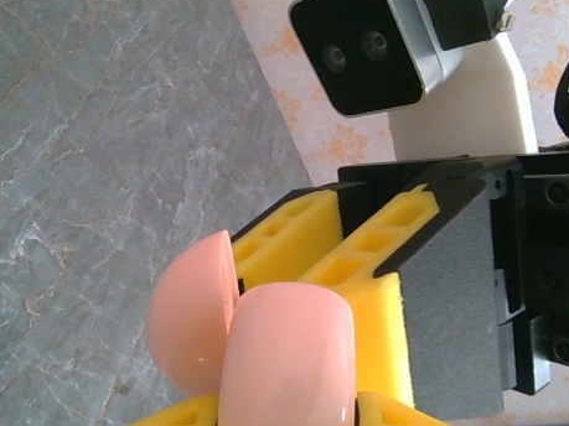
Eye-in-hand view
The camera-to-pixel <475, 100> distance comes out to 15.1 cm.
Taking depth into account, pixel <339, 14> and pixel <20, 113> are 20.2 cm apart.
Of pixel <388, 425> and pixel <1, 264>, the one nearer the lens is pixel <388, 425>.
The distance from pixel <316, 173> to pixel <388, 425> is 58.1 cm.
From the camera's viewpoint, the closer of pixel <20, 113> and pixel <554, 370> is pixel <20, 113>.
